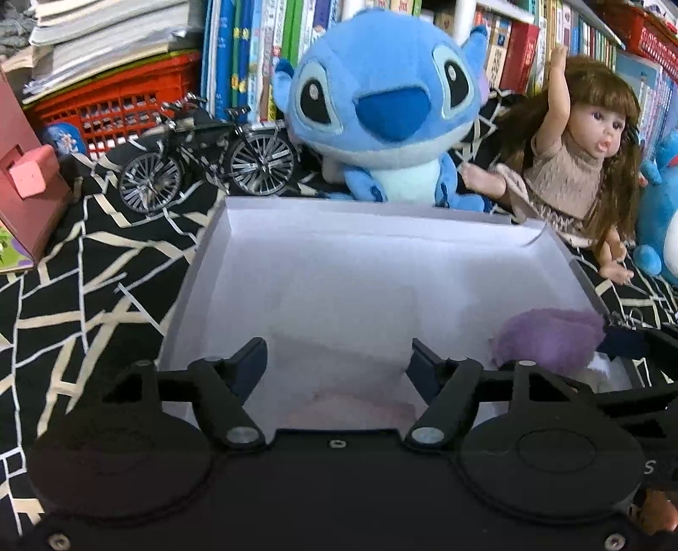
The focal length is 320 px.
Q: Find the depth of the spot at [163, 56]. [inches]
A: 7.6 in.
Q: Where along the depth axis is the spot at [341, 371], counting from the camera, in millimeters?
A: 171 mm.
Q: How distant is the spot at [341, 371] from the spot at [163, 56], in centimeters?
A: 28.1 cm.
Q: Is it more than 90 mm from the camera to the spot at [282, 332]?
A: Yes.
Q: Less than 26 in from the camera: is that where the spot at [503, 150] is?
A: Yes.
